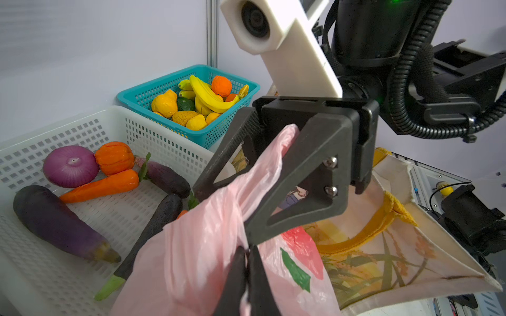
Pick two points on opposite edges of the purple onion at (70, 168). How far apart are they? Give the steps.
Physical span: about 7.2 cm
Edges: (62, 147), (77, 186)
Span in pixels = sqrt((77 - 62)^2 + (186 - 147)^2) = 42 px
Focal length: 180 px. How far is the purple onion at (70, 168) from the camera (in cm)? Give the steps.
Depth = focal length * physical span / span in pixels = 180 * 7.2 / 42 = 30.9 cm
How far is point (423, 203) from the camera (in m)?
0.47
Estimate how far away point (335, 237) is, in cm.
24.8
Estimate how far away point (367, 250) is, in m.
0.23
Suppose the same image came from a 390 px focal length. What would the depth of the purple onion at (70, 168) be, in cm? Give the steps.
Depth = focal length * physical span / span in pixels = 390 * 7.2 / 42 = 66.9 cm
